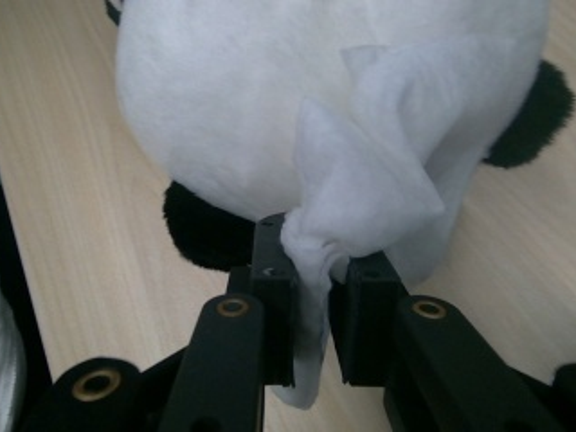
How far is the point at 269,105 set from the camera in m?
0.089

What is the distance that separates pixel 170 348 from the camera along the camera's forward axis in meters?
0.167

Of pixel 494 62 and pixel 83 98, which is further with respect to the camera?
pixel 83 98

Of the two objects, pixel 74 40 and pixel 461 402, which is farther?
pixel 74 40

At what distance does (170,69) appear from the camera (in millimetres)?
86

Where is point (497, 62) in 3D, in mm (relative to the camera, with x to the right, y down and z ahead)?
(45, -33, 85)

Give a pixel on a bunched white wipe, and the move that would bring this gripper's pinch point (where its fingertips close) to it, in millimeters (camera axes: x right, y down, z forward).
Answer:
(373,180), offset (14, -13, -34)

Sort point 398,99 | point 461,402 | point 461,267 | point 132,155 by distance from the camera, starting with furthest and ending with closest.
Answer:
point 132,155, point 461,267, point 398,99, point 461,402

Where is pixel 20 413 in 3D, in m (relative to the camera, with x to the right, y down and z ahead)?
(-0.193, 0.142, 0.270)

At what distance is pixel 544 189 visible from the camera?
0.585 ft

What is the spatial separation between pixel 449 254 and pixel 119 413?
0.153 metres

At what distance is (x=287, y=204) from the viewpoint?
95 millimetres

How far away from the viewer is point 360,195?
0.258ft

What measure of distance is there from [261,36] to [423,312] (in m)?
0.069

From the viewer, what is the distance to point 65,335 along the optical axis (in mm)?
173

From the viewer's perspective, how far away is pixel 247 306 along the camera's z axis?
0.069 meters

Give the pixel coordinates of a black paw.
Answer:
(202, 229)

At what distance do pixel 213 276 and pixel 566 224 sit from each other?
0.506 feet

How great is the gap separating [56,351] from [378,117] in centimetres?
17.4
